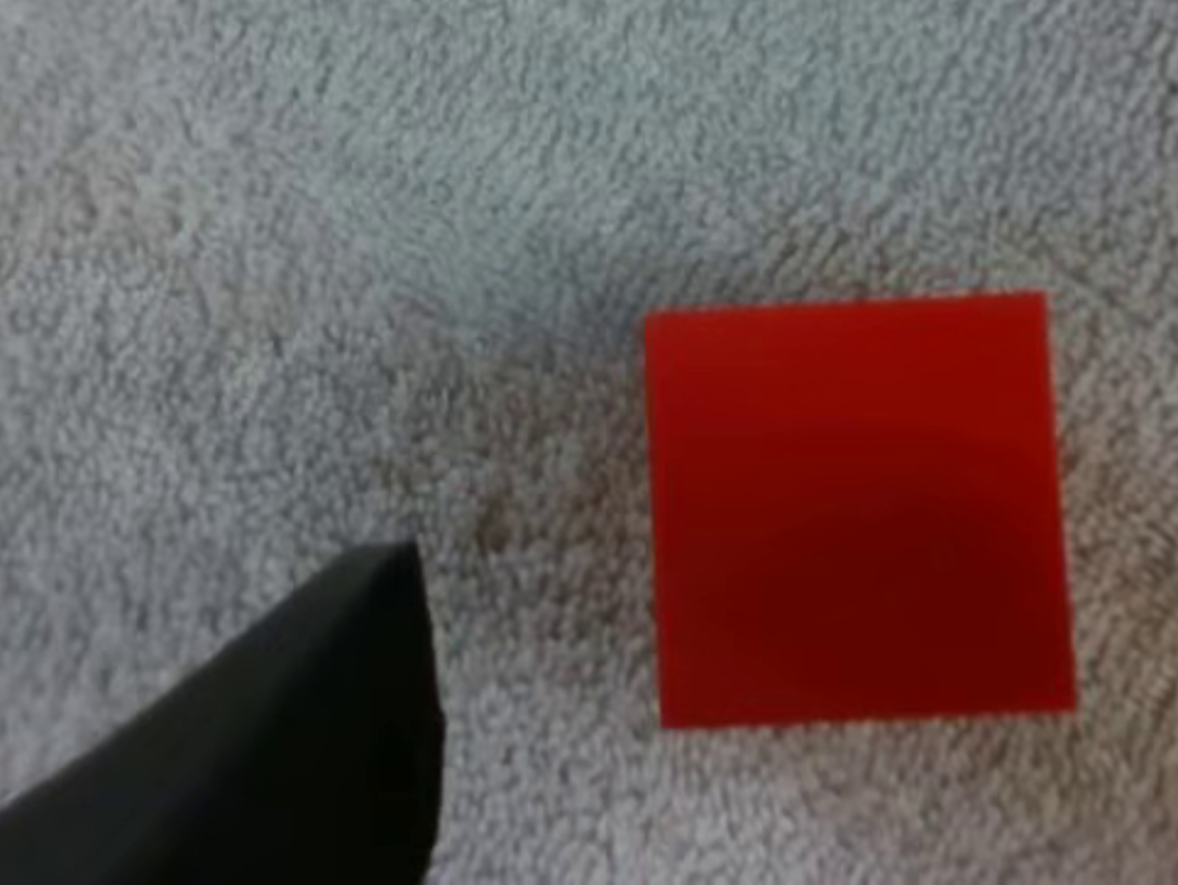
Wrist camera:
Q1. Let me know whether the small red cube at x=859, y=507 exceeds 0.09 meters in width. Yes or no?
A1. No.

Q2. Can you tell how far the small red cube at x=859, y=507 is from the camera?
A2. 13.8 centimeters.

